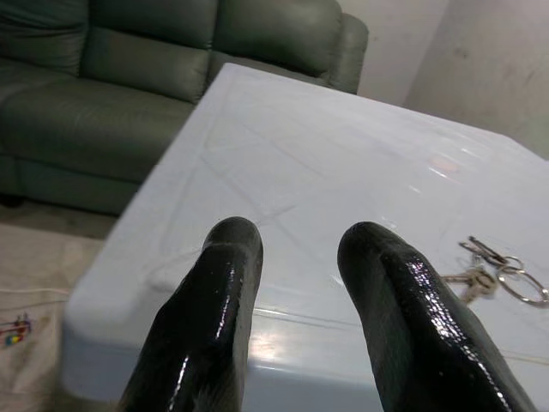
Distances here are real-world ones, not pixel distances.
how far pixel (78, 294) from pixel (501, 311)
27.4 centimetres
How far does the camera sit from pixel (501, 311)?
25.4 centimetres
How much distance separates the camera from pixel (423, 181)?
45.8 centimetres
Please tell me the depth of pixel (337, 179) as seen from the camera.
38.6 centimetres
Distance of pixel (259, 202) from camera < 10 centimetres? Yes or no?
No
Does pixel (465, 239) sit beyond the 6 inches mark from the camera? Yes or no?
Yes
